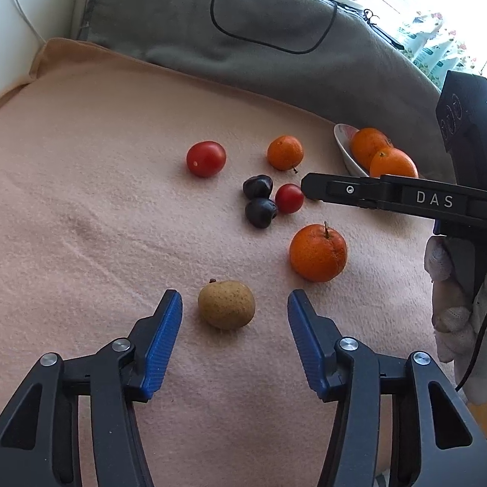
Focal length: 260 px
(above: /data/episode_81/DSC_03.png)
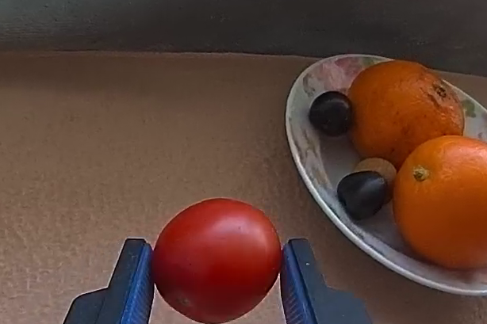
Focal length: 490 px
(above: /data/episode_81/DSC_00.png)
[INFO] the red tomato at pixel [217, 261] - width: 3.2 centimeters
